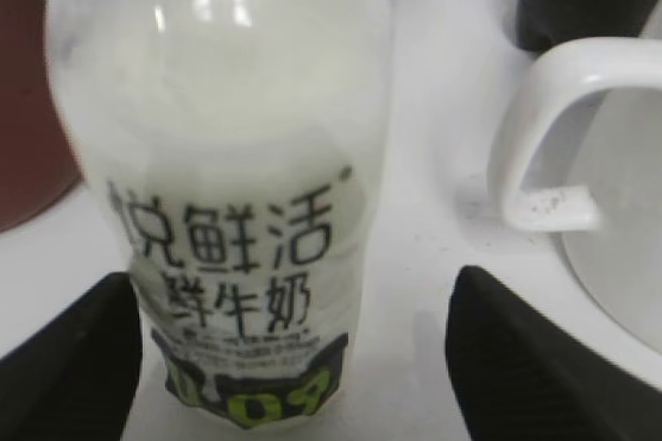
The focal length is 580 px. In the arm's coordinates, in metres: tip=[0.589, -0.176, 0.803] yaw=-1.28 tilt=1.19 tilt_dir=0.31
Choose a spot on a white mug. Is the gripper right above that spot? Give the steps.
White mug: at (622, 232)
Where the gripper would land: (300, 405)
Gap right in the image ≈ 0.090 m
Gap up in the image ≈ 0.040 m
Image right, in the arm's axes = (cos(yaw), sin(yaw)) = (cos(-1.28), sin(-1.28)) = (0.287, -0.958)
Image up, in the arm's axes = (-sin(yaw), cos(yaw)) = (0.958, 0.287)
Move = gap right * image right + gap up * image up = 0.090 * (0.287, -0.958) + 0.040 * (0.958, 0.287) = (0.064, -0.075) m
New position = tip + move = (0.589, -0.176) + (0.064, -0.075) = (0.653, -0.251) m
Distance to move = sqrt(0.064^2 + (-0.075)^2) = 0.099 m
Lined up (within 0.02 m)? 0.099 >= 0.02, so no
